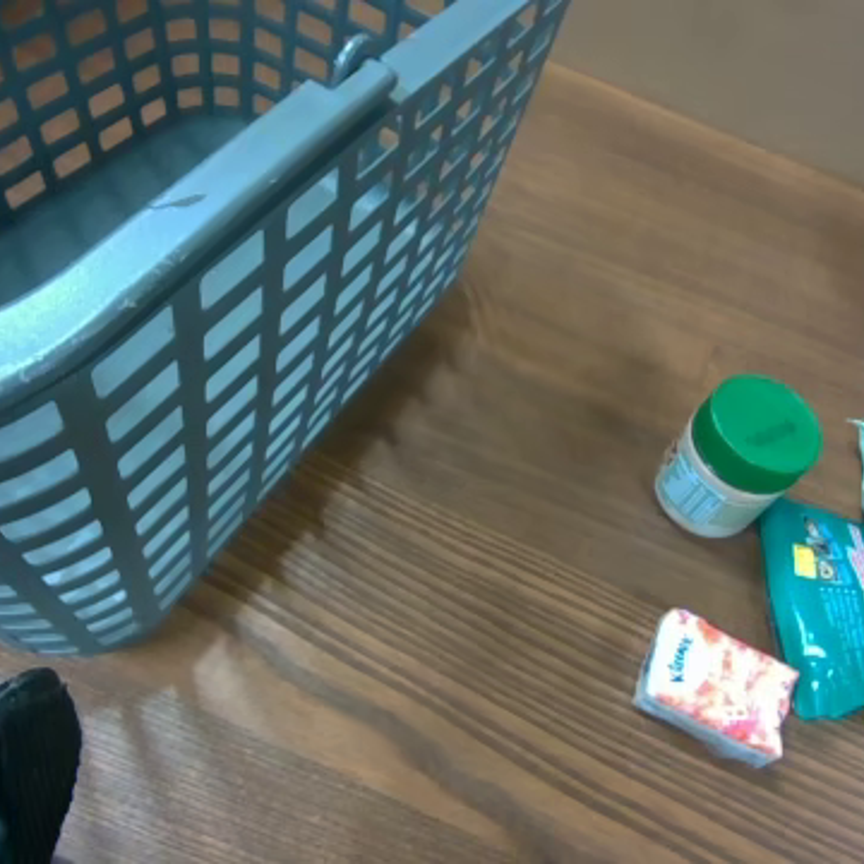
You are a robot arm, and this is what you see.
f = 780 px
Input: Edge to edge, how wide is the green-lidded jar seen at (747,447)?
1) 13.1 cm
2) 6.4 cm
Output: 2
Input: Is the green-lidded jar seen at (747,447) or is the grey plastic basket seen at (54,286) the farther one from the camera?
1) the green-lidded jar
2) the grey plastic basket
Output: 1
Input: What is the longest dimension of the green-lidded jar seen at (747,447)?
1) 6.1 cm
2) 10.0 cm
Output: 2
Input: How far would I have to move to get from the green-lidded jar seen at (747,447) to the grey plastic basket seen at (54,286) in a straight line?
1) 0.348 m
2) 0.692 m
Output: 1
